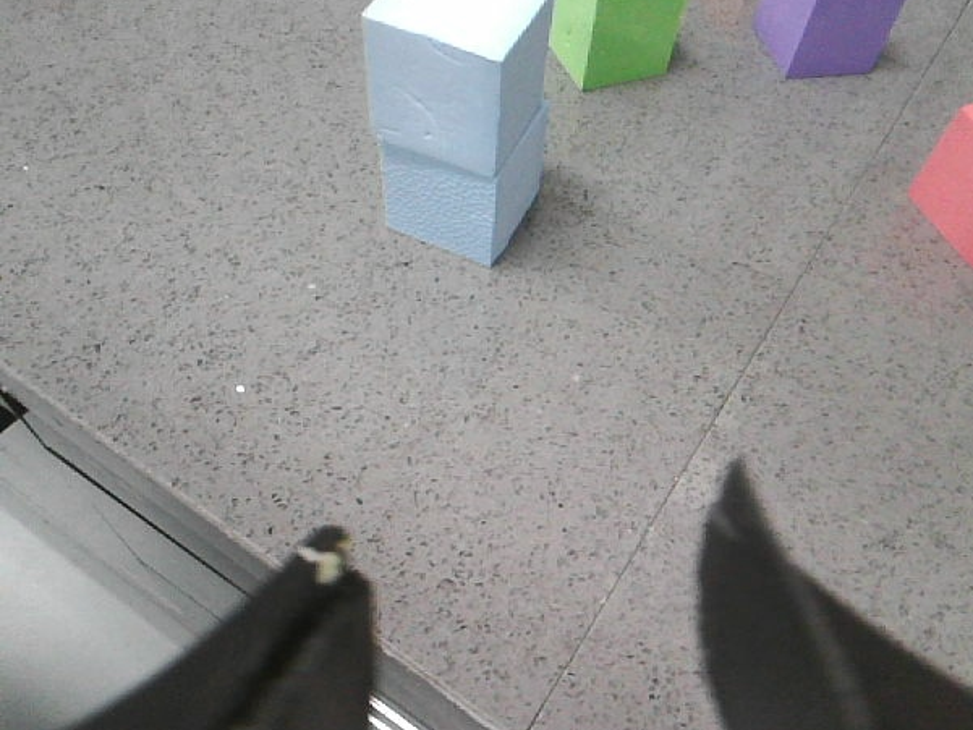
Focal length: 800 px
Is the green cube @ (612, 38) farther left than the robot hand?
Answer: no
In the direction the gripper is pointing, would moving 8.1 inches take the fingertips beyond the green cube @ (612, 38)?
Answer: no
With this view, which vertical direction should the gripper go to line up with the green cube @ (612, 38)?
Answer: up
